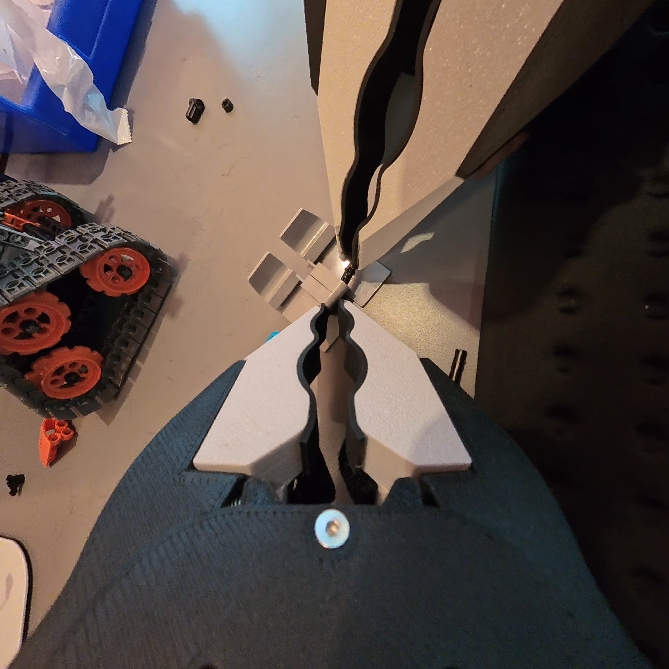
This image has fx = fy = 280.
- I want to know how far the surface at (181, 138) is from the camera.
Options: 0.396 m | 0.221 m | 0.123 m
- 0.221 m
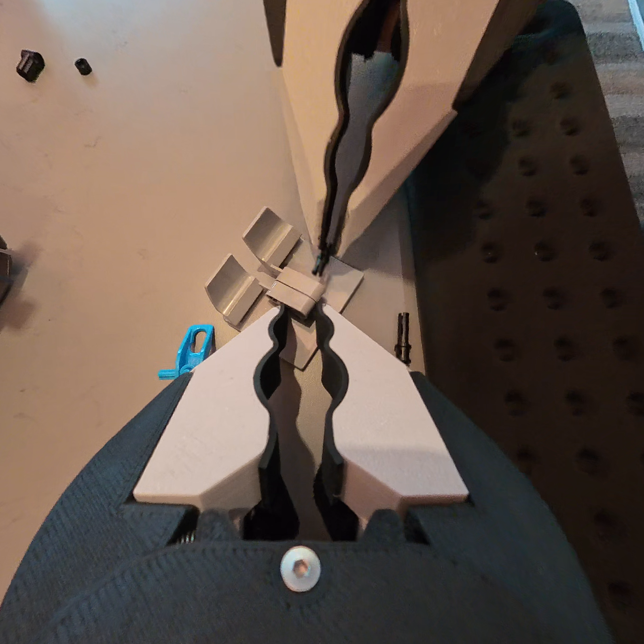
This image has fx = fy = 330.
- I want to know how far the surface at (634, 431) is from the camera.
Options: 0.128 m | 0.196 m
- 0.128 m
